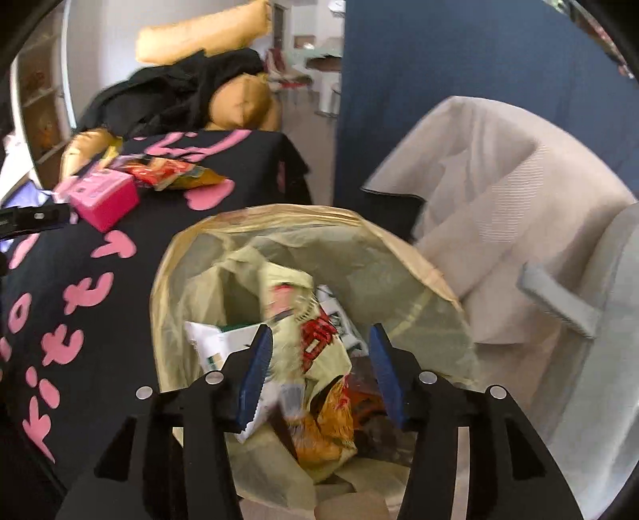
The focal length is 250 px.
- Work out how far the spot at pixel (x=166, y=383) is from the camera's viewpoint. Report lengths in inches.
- roughly 4.7 in
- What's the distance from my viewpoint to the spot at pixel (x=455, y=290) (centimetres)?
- roughly 18.1 cm
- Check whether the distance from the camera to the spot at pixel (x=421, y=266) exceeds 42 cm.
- no
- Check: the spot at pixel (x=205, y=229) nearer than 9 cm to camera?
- no
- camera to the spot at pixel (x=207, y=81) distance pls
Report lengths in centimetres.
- roughly 42.6 cm
